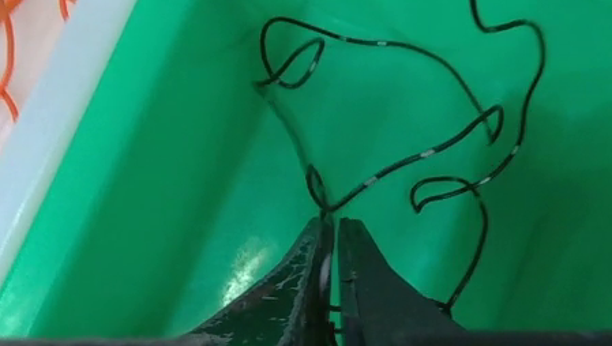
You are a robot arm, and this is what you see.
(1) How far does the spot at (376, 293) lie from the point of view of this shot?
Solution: ~9.4 cm
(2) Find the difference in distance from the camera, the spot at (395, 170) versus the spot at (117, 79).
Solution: ~7.2 cm
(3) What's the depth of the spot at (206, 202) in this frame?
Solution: ~17.8 cm
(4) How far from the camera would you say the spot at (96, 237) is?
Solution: ~11.6 cm
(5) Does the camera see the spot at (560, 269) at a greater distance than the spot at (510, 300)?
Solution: no
